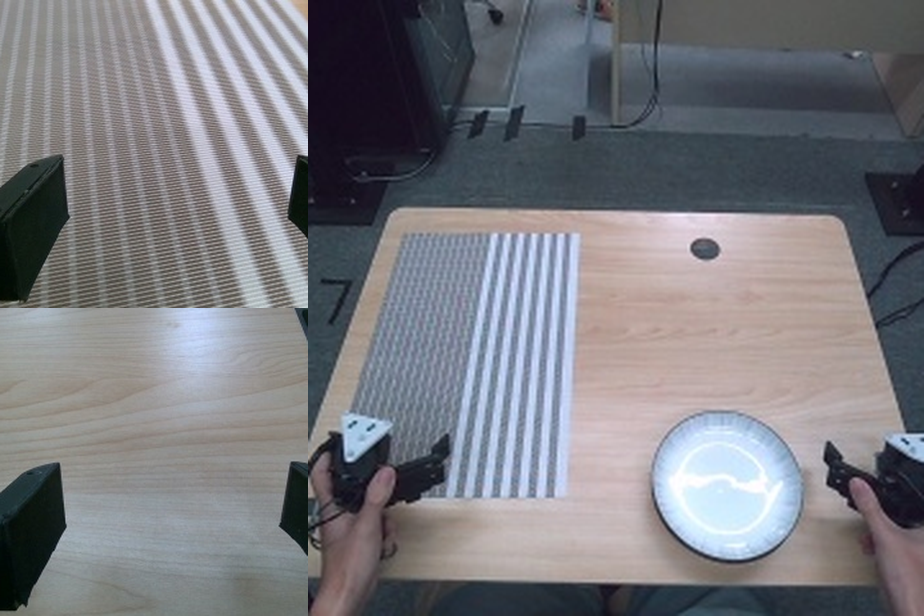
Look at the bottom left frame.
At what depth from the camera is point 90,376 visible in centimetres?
19.7

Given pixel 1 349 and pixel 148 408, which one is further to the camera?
pixel 1 349

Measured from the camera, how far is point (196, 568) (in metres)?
0.12

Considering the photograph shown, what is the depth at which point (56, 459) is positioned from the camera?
0.16 m

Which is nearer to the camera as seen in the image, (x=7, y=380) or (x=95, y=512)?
(x=95, y=512)

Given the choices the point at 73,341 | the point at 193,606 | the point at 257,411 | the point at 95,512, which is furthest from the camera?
the point at 73,341

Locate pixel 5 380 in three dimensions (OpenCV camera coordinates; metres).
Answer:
(-0.103, -0.057, 0.199)

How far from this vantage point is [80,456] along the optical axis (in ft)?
0.53

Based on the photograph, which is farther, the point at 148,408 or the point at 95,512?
the point at 148,408

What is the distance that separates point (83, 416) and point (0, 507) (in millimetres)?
116

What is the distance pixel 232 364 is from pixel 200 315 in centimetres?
6.4

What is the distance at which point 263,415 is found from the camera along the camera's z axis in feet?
0.56

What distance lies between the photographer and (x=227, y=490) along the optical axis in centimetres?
14.5

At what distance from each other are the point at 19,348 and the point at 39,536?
0.19m

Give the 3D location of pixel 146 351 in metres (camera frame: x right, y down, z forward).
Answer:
(-0.006, -0.080, 0.209)

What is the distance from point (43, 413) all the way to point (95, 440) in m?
0.04

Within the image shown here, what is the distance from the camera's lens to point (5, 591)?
66 mm

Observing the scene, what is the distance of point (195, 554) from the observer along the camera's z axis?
0.423ft

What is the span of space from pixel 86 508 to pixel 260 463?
0.304 feet

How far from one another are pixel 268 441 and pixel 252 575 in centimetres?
7.3

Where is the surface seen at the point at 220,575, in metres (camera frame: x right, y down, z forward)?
(0.028, 0.048, 0.123)

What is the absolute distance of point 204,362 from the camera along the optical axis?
19.9 cm

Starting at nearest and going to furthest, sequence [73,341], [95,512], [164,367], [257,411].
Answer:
[95,512]
[257,411]
[164,367]
[73,341]
